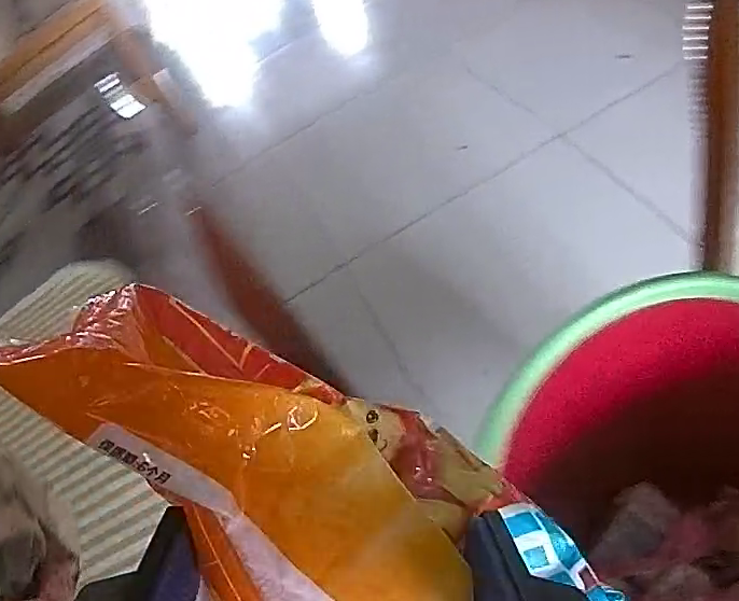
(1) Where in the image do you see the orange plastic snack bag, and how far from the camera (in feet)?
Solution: (288, 479), 0.3 feet
